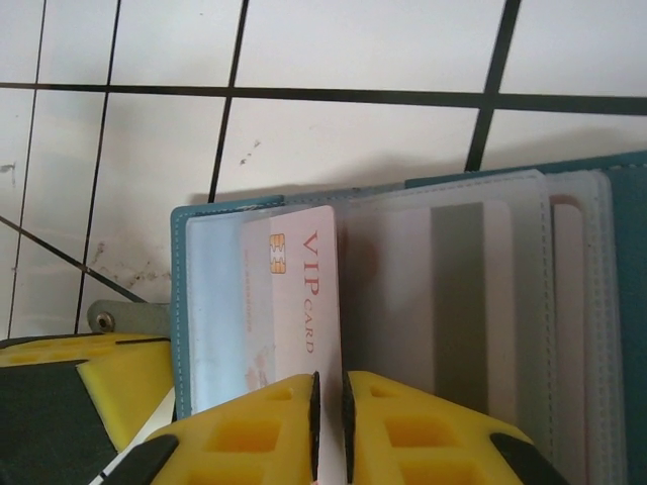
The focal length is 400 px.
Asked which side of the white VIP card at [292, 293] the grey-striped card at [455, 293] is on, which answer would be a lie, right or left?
left

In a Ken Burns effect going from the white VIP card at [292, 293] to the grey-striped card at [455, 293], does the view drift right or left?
right

